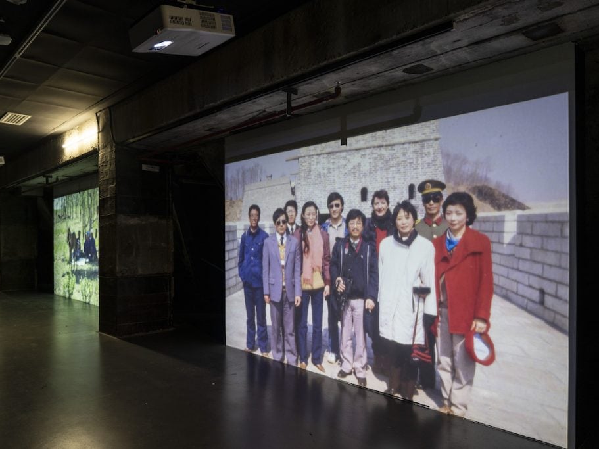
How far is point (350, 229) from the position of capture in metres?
4.23

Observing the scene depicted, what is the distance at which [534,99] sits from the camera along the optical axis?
119 inches

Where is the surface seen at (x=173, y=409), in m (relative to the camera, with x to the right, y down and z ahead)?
(-1.08, 1.58, 3.61)

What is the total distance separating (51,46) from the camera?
4.34 metres

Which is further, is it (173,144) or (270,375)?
(173,144)

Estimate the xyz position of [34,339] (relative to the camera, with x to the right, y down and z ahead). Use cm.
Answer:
(-389, 169, 617)

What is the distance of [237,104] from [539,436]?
12.5 ft

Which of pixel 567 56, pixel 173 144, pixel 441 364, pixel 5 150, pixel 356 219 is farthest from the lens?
pixel 5 150

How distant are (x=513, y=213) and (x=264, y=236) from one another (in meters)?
2.92

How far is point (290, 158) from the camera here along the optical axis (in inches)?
190

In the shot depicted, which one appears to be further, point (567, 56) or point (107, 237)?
point (107, 237)

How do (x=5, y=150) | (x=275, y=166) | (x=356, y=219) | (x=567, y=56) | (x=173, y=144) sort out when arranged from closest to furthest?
(x=567, y=56), (x=356, y=219), (x=275, y=166), (x=173, y=144), (x=5, y=150)

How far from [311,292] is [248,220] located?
139 centimetres

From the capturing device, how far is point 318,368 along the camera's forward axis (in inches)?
178

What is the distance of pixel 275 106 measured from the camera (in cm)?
443

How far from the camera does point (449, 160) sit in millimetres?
3478

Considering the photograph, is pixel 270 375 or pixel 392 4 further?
pixel 270 375

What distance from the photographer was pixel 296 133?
4793mm

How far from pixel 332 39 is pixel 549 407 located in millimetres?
3094

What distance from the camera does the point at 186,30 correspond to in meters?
3.14

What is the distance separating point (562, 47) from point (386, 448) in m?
3.00

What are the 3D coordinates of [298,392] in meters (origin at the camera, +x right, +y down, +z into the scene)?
(-0.01, 1.59, 4.00)

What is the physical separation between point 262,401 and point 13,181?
9954 mm
